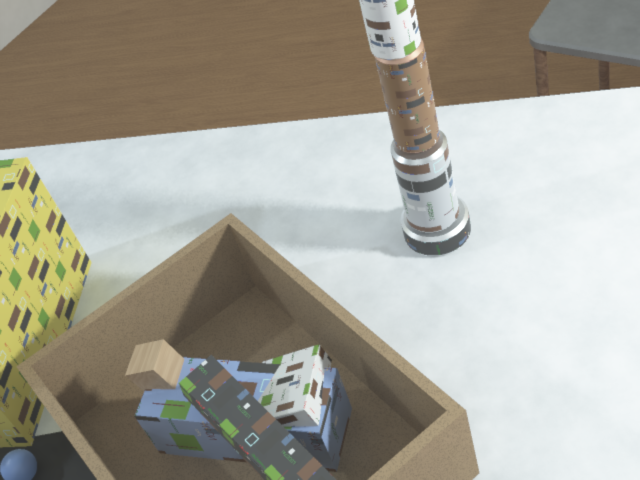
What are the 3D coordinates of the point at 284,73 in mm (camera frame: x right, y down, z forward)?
(-113, -528, 3008)

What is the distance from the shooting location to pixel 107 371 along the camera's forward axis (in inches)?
44.10

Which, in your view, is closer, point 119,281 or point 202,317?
point 202,317

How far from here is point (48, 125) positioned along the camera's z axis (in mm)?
3112

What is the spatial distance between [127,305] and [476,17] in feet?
7.089

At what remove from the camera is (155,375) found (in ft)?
3.307

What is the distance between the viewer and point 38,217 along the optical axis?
3.870 feet

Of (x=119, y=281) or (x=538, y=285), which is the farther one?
(x=119, y=281)

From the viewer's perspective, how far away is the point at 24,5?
3544 millimetres

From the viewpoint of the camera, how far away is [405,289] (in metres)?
1.152

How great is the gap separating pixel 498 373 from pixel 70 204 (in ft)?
2.304

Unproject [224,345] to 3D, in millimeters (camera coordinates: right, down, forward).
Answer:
(-116, 128, 1154)

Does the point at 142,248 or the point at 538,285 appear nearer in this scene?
the point at 538,285

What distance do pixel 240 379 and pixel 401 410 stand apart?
175 millimetres

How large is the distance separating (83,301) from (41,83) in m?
2.220

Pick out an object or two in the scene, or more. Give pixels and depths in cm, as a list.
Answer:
- cube (155, 366): 100.4 cm
- box (297, 387): 96.9 cm

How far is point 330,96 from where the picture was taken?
9.436 ft

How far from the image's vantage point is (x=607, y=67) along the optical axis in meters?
2.550
